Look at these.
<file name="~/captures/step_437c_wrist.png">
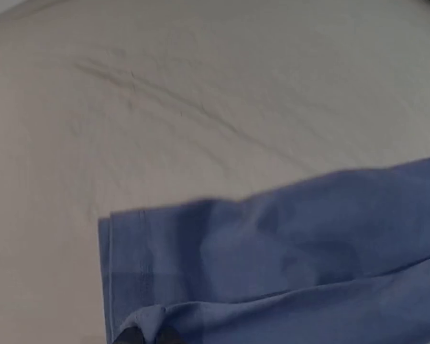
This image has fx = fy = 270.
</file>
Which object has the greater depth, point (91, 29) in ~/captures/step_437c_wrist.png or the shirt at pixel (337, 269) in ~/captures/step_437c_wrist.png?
point (91, 29) in ~/captures/step_437c_wrist.png
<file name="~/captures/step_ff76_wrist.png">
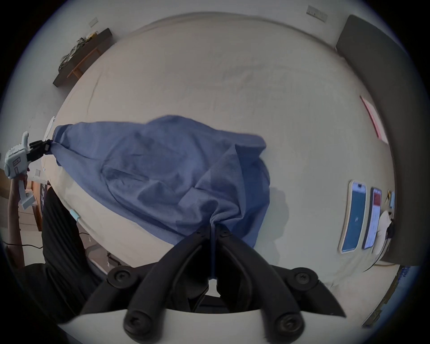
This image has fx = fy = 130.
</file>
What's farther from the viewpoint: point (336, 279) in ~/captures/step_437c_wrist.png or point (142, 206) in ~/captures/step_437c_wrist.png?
point (142, 206) in ~/captures/step_437c_wrist.png
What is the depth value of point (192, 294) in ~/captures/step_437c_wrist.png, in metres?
0.165
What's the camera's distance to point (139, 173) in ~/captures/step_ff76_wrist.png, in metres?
0.195
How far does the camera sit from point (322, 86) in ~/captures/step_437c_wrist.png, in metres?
0.326
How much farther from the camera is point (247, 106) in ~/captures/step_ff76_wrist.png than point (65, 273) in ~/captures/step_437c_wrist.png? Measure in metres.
0.034
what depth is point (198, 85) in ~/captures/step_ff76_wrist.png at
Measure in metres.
0.231
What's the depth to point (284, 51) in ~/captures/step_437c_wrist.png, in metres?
0.379
